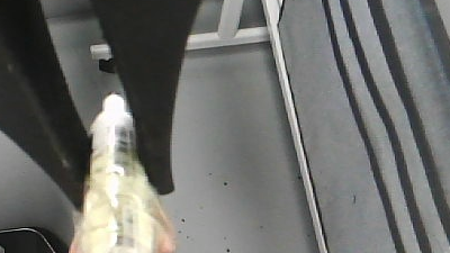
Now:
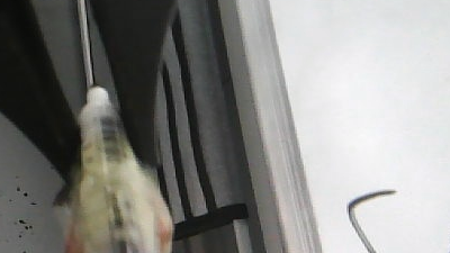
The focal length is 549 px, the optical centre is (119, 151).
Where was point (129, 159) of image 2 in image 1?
moved
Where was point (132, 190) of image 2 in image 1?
moved
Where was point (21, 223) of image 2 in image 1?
out of view
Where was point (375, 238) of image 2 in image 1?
out of view
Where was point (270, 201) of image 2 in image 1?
out of view
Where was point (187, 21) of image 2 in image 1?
[412, 60]
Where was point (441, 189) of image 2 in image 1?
out of view
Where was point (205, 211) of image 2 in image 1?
out of view
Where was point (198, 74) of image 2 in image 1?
[434, 118]
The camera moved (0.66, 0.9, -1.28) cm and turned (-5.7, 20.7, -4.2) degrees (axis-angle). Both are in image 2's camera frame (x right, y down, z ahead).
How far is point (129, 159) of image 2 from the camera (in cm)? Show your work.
Same point in image 1: it moved, so can't triangulate
Depth by eye ≈ 13.4 cm
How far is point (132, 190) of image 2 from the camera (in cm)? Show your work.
Same point in image 1: it moved, so can't triangulate
Depth by eye ≈ 12.2 cm
